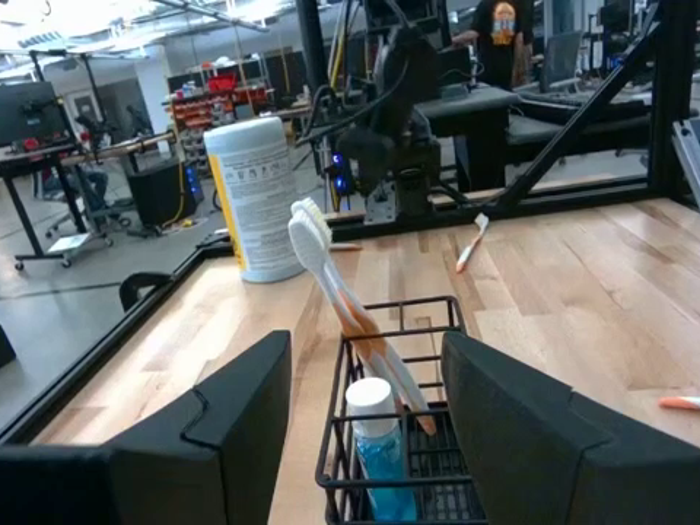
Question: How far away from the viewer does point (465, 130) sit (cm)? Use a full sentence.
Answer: Along the camera's viewing axis, point (465, 130) is 93.8 cm out.

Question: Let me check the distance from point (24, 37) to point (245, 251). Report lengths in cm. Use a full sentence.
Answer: Between point (24, 37) and point (245, 251), the distance is 480.0 cm.

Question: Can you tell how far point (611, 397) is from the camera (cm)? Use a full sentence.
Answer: The scene depth at point (611, 397) is 34.7 cm.

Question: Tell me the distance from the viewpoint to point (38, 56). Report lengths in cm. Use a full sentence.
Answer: In this image, the depth of point (38, 56) is roughly 403.3 cm.

